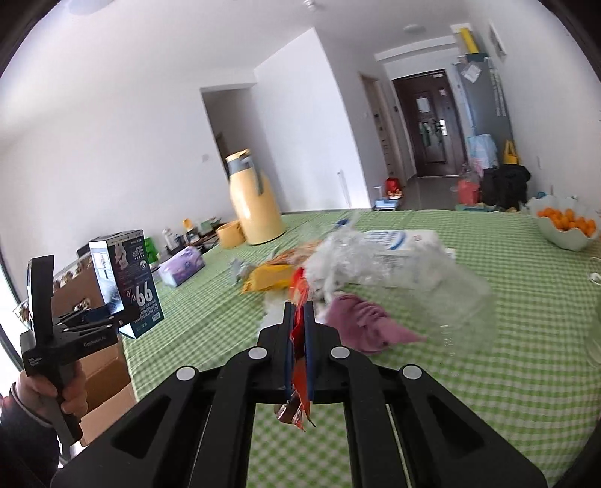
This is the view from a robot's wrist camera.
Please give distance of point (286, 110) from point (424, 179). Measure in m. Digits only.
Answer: 2.95
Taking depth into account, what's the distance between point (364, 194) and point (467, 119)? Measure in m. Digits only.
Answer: 2.82
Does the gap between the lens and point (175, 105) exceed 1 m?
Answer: Yes.
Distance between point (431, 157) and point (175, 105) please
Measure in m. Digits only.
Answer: 4.57
